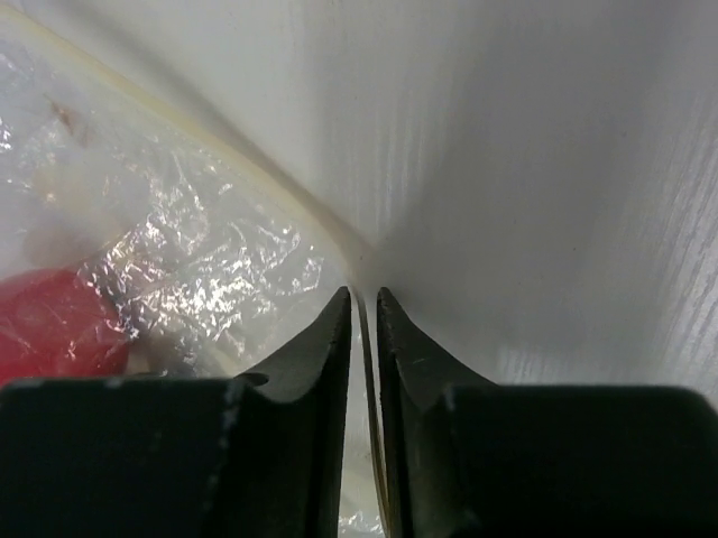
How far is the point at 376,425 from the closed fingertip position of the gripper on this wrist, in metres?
0.051

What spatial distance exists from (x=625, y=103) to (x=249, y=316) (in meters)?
0.147

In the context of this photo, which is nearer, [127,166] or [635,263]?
[635,263]

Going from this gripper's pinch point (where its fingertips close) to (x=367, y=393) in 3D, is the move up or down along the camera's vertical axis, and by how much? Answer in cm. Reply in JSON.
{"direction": "down", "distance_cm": 3.1}

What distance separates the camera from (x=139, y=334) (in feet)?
0.712

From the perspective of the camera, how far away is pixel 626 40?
0.091 m

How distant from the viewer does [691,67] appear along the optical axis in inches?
3.47

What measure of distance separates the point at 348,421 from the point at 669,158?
0.140 meters

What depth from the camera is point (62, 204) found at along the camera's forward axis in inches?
8.24

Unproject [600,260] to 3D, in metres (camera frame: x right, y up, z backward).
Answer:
(0.060, 0.003, -0.110)

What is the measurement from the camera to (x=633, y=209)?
0.335 ft

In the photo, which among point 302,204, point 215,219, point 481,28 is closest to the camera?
point 481,28

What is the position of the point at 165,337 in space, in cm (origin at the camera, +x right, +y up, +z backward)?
(-9.6, -3.2, -21.1)

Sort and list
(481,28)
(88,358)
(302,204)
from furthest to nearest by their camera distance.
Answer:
(88,358) → (302,204) → (481,28)

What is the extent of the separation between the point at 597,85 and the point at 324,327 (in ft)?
0.296

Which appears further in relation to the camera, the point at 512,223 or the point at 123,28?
the point at 123,28

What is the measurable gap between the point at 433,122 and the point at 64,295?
0.656 ft

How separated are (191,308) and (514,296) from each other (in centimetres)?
14.0

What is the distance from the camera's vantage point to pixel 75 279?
21.9 centimetres

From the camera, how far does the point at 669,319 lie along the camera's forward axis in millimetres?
107

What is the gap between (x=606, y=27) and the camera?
0.092 metres

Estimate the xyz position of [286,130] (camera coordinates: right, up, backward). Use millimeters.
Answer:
(-24, 44, -138)

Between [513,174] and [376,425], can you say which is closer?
[513,174]

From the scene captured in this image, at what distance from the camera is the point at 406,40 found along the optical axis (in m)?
0.112

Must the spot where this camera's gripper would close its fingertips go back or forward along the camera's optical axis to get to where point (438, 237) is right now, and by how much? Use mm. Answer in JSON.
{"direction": "back", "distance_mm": 21}

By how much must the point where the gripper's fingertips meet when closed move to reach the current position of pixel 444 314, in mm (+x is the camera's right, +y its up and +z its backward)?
(26, 3, 13)

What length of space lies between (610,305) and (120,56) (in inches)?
7.19
